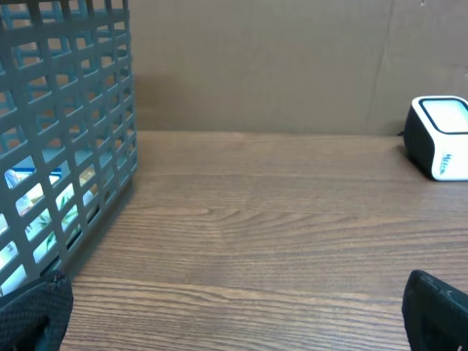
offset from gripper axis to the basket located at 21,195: 0.14 m left and 0.03 m down
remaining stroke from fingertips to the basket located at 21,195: 0.11 m
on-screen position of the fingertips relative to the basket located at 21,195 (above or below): below
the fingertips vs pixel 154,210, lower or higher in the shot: lower
